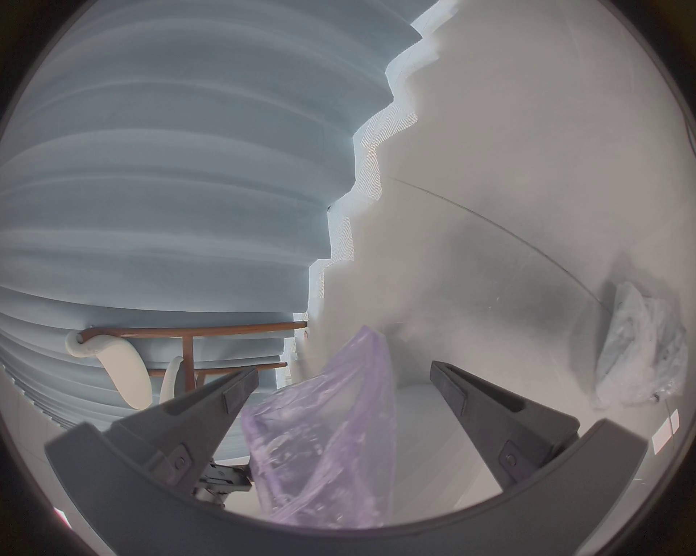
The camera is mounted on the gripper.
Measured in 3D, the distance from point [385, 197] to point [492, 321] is 28.6 cm.
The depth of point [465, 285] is 22.2 cm.
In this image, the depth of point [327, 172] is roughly 34.6 cm.
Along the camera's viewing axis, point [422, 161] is 27.7 cm out.
